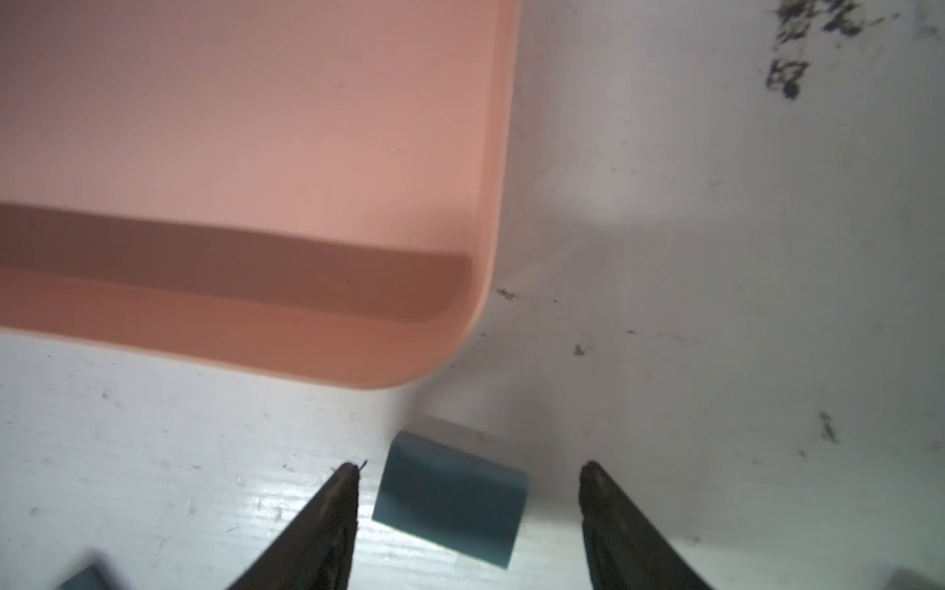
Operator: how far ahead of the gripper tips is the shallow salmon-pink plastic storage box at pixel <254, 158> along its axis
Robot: 56 millimeters more.
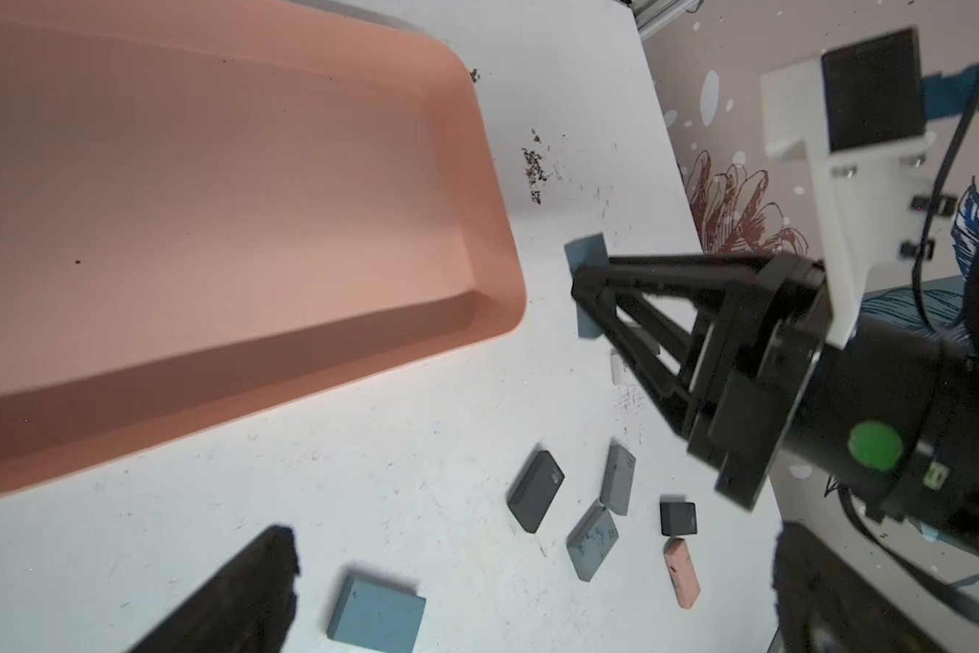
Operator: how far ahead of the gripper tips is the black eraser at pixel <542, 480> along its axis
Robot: 179 millimeters more.
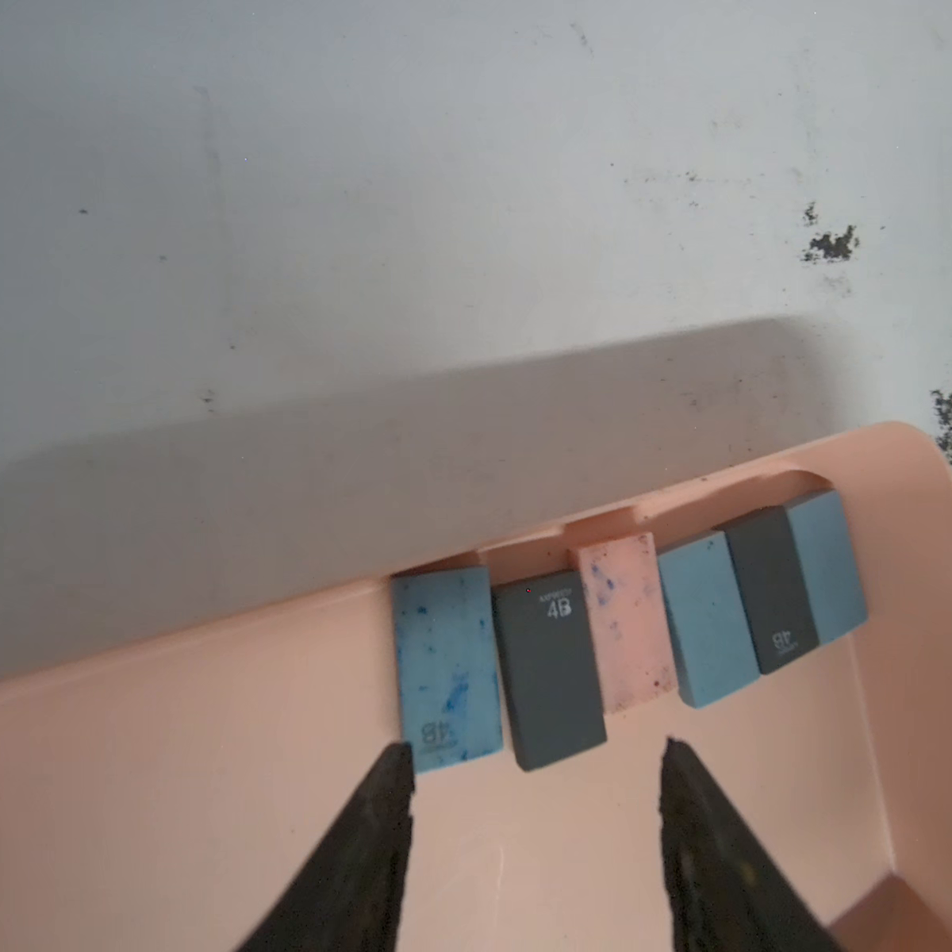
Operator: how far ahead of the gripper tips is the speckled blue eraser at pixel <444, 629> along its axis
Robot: 39 millimeters more.
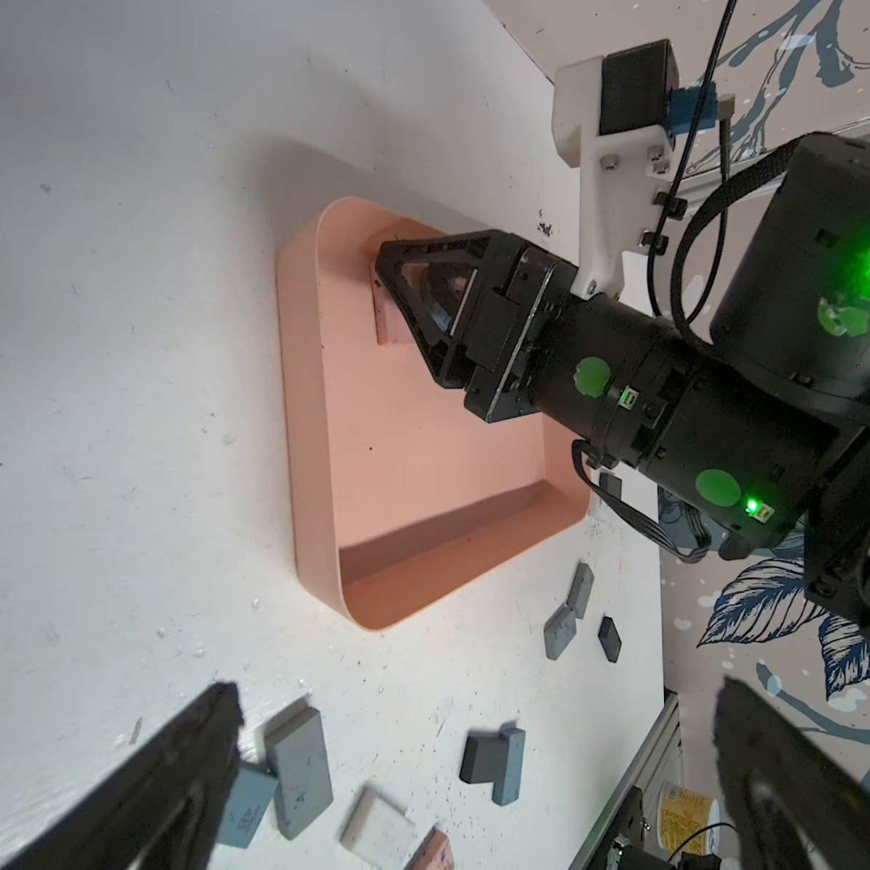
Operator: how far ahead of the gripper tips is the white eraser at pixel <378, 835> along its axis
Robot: 78 millimeters more.
